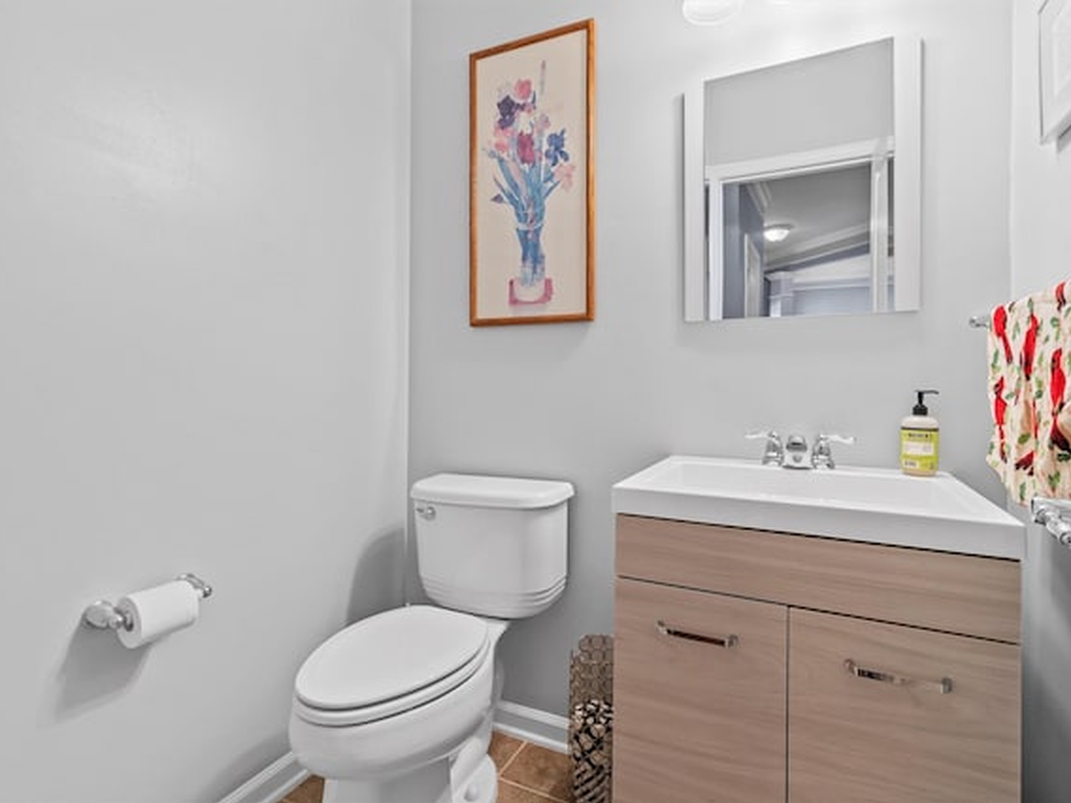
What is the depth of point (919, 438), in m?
1.23
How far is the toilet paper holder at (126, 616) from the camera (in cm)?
106.4
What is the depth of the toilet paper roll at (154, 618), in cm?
108.8
